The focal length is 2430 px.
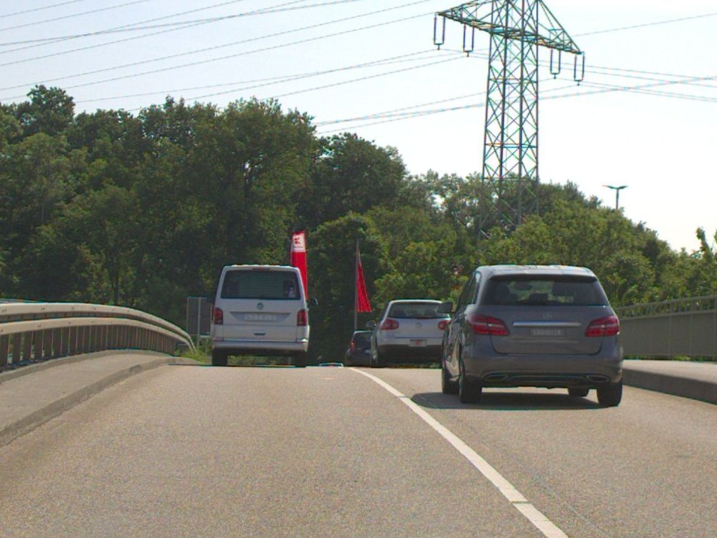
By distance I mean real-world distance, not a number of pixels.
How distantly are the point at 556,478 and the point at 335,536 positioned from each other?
4.04m

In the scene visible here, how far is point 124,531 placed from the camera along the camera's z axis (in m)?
12.3

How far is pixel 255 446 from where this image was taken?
60.0ft

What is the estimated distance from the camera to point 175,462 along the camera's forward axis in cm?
1657

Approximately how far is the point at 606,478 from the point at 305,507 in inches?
121

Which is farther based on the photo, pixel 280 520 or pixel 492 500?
pixel 492 500

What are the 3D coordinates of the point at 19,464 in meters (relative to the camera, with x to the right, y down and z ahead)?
(-2.24, 1.29, 16.06)

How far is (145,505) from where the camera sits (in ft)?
44.8

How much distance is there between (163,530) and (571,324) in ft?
44.1

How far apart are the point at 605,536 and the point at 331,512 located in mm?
1729

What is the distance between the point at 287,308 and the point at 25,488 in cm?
3122

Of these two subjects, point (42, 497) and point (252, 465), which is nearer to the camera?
point (42, 497)

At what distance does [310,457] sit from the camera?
17359mm

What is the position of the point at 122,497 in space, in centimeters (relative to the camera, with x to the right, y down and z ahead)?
(-137, 132, 1411)

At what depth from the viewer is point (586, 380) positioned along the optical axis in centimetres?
2562

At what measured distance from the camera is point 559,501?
1450 cm

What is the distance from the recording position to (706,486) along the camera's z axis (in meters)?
15.6

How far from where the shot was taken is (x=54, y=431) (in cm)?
1929

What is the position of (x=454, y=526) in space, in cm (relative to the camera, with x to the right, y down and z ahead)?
(52, 137, 1308)

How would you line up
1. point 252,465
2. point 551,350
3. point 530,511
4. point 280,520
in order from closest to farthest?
point 280,520 < point 530,511 < point 252,465 < point 551,350

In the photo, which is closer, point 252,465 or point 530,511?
point 530,511

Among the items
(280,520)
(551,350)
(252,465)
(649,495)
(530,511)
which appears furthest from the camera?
(551,350)

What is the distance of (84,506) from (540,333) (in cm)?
1235
